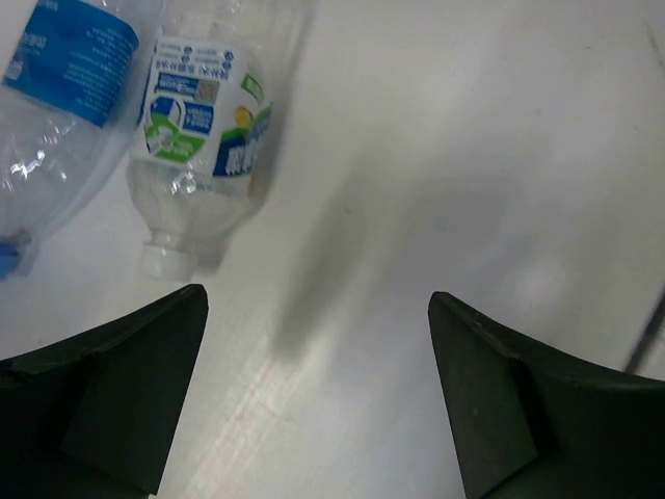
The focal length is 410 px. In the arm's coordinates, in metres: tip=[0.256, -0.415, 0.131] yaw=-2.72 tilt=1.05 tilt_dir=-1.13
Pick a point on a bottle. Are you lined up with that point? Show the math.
Bottle: at (222, 52)
Going straight down, the gripper lands at: (329, 308)
Error right in the image ≈ -0.054 m
Error up in the image ≈ 0.131 m
Image right, in the arm's axes = (cos(yaw), sin(yaw)) = (cos(-2.72), sin(-2.72)) = (-0.912, -0.409)
Image up, in the arm's axes = (-sin(yaw), cos(yaw)) = (0.409, -0.912)
Move = error right · image right + error up · image up = -0.054 · (-0.912, -0.409) + 0.131 · (0.409, -0.912) = (0.103, -0.097) m
New position = tip + move = (0.256, -0.415) + (0.103, -0.097) = (0.359, -0.512) m
Length of the move = √(0.103² + (-0.097)²) = 0.141 m
Lined up (within 0.02 m)? 0.141 ≥ 0.02, so no
